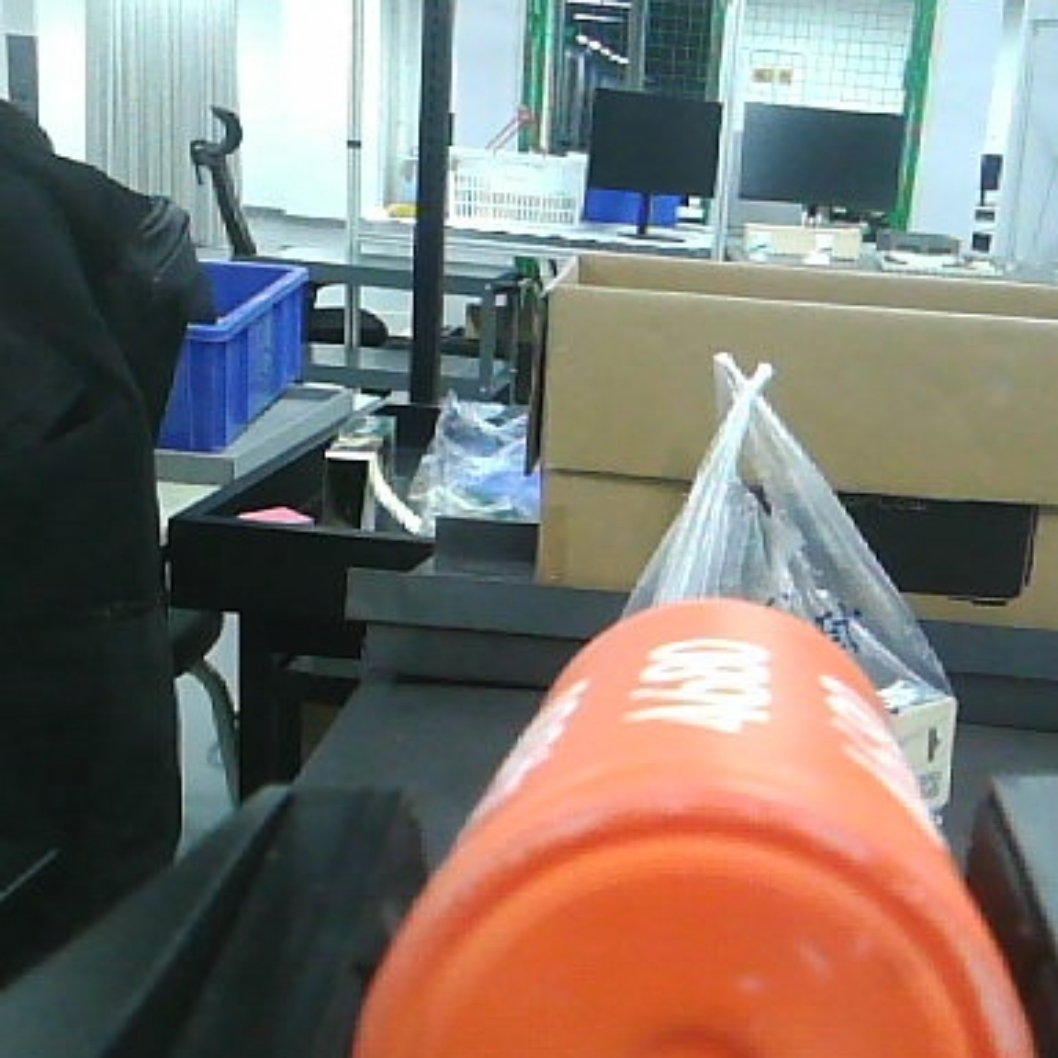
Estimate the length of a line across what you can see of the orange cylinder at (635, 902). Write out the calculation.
Physical size ≈ 3.4 cm
Edges: (417, 902), (971, 902)
Apparent size = 971 - 417 = 554 px
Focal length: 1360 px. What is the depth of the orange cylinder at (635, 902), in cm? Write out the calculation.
Distance from the camera = focal length · physical size / apparent size = 1360 · 3.4 / 554 = 8.3 cm
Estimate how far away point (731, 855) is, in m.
0.081
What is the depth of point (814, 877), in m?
0.081
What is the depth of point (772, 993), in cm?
7.9
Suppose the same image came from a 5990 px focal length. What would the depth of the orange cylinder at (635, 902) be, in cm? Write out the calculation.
Distance from the camera = focal length · physical size / apparent size = 5990 · 3.4 / 554 = 36.8 cm
